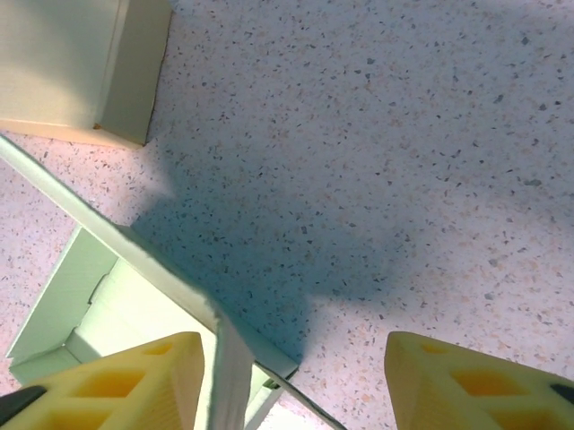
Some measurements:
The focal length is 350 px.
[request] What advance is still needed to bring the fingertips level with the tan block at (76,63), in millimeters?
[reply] 170 millimeters
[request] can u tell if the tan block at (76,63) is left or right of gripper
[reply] left
